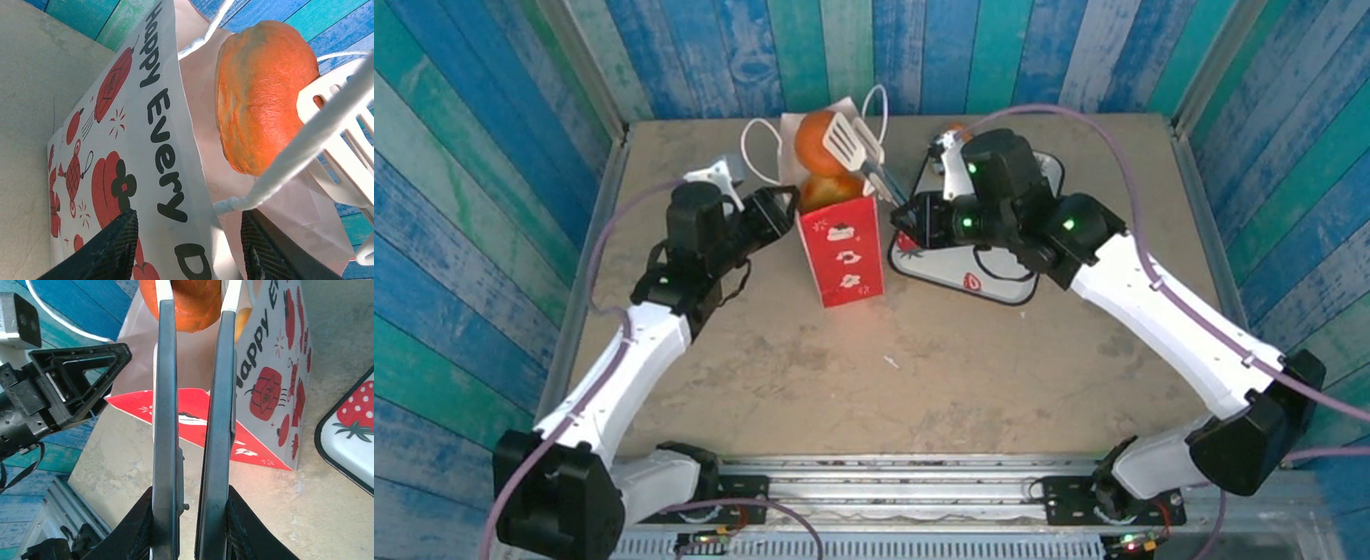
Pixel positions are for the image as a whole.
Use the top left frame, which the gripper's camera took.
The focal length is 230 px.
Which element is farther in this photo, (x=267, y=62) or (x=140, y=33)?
(x=140, y=33)

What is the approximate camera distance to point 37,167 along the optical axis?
28.6cm

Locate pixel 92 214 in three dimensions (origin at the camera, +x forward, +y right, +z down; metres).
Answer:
(0.162, -0.069, 0.053)

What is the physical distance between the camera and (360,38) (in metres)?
0.538

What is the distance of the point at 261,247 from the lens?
0.070 metres

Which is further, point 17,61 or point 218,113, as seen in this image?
point 17,61

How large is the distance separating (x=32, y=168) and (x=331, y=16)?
621 millimetres

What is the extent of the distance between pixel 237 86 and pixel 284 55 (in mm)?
30

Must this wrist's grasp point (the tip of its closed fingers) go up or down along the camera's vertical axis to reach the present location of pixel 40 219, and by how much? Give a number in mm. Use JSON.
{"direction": "down", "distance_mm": 60}

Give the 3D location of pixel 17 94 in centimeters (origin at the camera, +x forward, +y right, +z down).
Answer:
(30.6, -23.2, -6.2)

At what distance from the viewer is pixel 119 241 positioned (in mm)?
72

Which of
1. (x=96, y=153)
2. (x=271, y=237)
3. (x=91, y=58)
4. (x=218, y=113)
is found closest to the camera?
(x=271, y=237)

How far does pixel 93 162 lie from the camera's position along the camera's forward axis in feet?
0.540

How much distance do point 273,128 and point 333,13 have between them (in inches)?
20.46

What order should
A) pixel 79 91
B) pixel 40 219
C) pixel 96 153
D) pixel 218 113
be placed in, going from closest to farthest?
pixel 218 113
pixel 96 153
pixel 40 219
pixel 79 91

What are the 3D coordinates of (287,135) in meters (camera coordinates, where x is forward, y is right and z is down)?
(0.122, 0.053, -0.003)

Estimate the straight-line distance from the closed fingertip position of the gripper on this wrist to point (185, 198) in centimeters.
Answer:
0.9

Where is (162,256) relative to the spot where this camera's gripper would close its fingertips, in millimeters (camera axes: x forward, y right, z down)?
(9, -13, 21)

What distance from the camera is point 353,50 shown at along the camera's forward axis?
1.858 feet

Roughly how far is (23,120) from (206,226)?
313 mm

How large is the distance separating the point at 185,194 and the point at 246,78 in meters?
0.069

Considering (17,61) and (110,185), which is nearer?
(110,185)

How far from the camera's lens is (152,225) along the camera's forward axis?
0.362 ft

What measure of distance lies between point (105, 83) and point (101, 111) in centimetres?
2.4

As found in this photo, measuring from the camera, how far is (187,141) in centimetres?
9.8

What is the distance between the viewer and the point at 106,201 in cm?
14.7

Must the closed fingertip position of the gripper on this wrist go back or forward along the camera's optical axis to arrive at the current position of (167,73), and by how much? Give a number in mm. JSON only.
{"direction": "forward", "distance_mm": 18}
